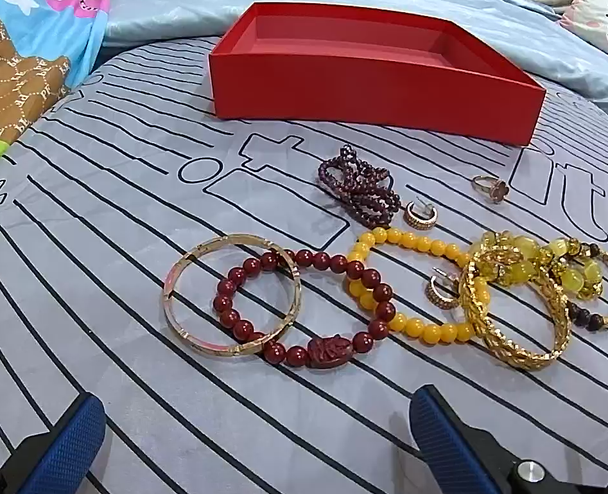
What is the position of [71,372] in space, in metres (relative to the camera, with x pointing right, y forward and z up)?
(-0.088, 0.126, -0.047)

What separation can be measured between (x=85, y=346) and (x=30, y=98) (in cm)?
30.9

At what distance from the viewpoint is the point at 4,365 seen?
0.123 meters

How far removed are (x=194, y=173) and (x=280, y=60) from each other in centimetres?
9.1

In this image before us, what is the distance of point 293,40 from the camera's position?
1.404ft

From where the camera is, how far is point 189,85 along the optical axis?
0.320m

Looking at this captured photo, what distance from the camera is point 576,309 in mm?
157

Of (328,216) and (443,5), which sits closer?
(328,216)

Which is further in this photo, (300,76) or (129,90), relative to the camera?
(129,90)

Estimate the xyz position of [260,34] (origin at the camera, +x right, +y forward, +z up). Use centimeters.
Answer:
(-4.5, 42.5, 25.6)

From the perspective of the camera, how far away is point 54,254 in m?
0.168

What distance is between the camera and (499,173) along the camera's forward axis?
0.784 ft

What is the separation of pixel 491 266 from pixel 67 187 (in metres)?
0.237

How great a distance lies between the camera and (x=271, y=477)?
107 mm

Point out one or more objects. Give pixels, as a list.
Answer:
- small hoop earring (440, 290)
- smooth yellow bead bracelet (408, 285)
- flat gold bangle (232, 304)
- dark red bead bracelet (305, 311)
- heaped purple bead strand (360, 189)

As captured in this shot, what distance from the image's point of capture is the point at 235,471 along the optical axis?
10.8cm

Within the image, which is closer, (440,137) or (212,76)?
(212,76)

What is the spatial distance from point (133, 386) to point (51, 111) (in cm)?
30.3
